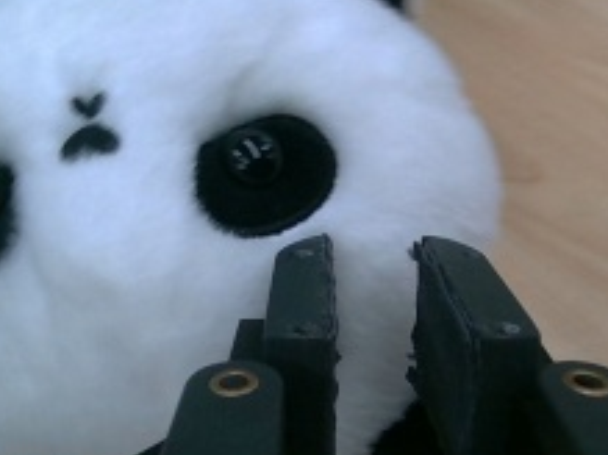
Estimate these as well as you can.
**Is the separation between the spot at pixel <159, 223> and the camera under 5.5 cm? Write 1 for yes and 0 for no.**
0

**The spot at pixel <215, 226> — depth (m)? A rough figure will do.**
0.12

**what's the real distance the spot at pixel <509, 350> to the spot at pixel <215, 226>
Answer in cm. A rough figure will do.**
7

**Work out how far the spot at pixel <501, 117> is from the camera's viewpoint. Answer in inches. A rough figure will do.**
9

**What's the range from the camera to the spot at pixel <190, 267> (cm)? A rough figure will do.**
12

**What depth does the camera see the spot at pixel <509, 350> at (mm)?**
71

